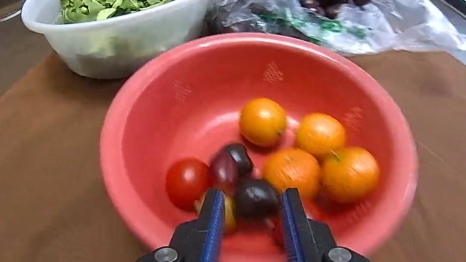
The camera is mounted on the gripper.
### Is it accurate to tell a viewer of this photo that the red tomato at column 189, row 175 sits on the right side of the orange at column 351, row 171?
no

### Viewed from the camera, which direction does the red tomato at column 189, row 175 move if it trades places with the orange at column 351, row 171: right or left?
right

